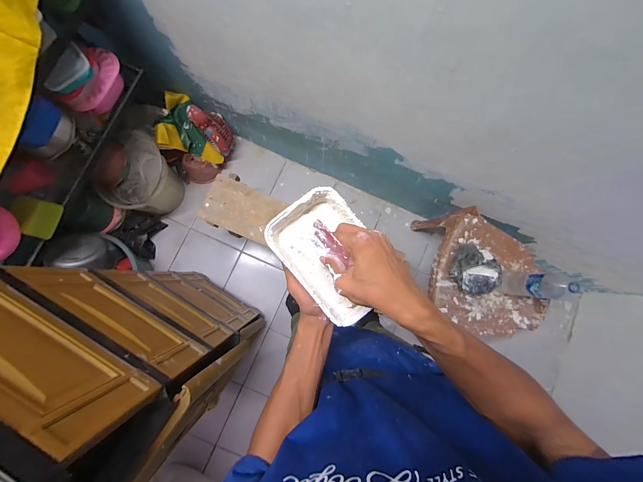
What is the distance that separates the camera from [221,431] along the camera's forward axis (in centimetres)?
129.5

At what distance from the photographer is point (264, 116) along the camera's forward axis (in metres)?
1.13

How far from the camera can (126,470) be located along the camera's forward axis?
1.424 feet

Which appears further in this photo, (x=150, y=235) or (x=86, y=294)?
(x=150, y=235)

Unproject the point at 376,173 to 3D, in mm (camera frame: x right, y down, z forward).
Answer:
(241, -300, 1213)

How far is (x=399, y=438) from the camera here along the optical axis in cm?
31.0

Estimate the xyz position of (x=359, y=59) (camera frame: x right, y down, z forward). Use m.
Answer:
(0.096, -0.453, 0.685)

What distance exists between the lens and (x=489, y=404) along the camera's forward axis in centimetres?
30.8

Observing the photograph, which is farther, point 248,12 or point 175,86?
point 175,86

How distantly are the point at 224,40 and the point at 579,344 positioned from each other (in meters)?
2.06

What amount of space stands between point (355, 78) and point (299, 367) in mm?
736

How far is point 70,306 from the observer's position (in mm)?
509

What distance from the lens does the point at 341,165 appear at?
4.186 ft

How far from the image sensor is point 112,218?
1187 mm

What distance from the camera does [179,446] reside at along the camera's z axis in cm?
118.3

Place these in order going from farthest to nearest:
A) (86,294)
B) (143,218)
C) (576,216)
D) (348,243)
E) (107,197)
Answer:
(143,218), (107,197), (576,216), (86,294), (348,243)

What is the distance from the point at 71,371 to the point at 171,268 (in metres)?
1.09

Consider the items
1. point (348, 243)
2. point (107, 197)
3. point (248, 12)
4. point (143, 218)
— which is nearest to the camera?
point (348, 243)

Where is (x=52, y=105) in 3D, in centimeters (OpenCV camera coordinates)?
(-80.4, -40.4, 82.0)

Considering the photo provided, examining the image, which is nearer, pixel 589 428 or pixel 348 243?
pixel 348 243

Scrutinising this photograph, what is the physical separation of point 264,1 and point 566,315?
194.7cm

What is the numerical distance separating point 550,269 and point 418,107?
1.14 m

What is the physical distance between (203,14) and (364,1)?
1.555ft
